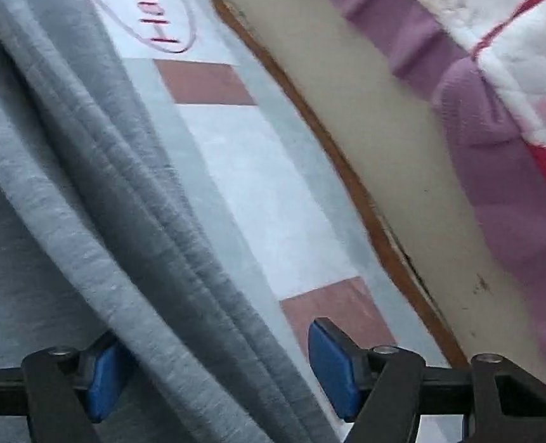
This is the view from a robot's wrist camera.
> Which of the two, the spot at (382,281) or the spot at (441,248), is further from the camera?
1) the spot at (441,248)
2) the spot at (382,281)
2
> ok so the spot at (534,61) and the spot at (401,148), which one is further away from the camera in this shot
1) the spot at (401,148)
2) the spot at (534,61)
1
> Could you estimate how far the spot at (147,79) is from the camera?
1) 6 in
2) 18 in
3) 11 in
3
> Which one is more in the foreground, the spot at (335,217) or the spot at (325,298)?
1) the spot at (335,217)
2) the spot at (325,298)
2
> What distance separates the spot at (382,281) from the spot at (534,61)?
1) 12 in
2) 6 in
2
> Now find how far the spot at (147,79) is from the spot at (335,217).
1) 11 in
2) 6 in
2
